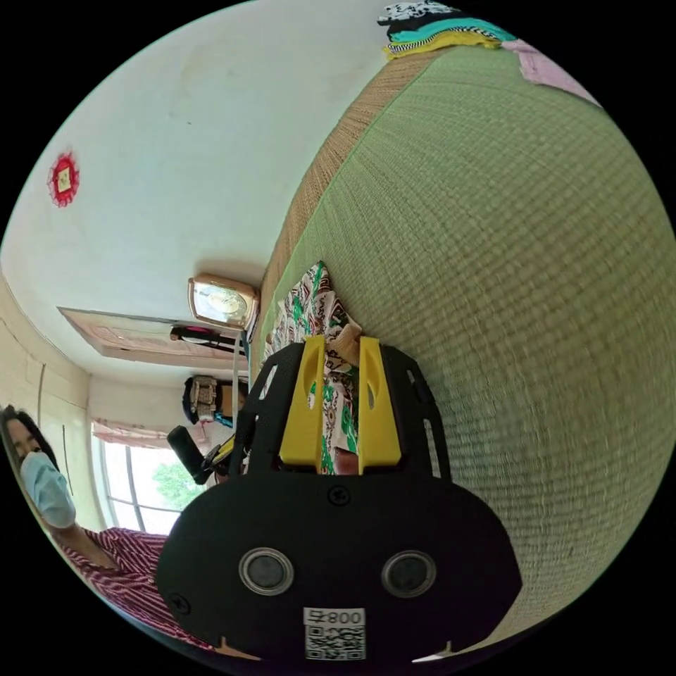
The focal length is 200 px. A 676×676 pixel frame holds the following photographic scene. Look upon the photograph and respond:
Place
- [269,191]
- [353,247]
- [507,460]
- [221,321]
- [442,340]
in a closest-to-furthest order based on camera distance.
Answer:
1. [507,460]
2. [442,340]
3. [353,247]
4. [269,191]
5. [221,321]

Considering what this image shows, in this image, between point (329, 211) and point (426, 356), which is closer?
point (426, 356)

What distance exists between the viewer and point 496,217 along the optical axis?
10.6cm

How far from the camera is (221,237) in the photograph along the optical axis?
2.378 feet

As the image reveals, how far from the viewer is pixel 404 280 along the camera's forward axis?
0.619 ft

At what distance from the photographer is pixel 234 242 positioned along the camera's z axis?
2.528ft

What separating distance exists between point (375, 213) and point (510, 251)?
0.618 feet

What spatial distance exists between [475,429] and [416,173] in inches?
10.38

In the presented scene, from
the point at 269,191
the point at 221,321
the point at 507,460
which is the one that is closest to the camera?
the point at 507,460

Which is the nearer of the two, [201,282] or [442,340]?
[442,340]

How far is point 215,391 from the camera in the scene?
7.164 ft

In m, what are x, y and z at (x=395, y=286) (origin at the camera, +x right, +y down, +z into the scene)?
(0.054, -0.061, 0.199)

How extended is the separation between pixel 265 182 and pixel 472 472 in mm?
913

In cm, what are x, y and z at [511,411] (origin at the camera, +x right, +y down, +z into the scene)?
(10.8, 4.3, 9.7)

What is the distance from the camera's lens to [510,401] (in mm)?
98

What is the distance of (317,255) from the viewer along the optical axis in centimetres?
38.2

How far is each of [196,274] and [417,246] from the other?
3.703 feet

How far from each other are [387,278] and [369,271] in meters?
0.037

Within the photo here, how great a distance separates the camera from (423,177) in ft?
0.534

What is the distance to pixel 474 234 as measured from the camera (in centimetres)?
12.3

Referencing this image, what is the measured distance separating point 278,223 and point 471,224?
84.0 cm

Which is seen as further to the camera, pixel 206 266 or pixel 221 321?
pixel 221 321

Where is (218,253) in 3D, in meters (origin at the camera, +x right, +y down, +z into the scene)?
(-0.599, -0.437, 0.798)
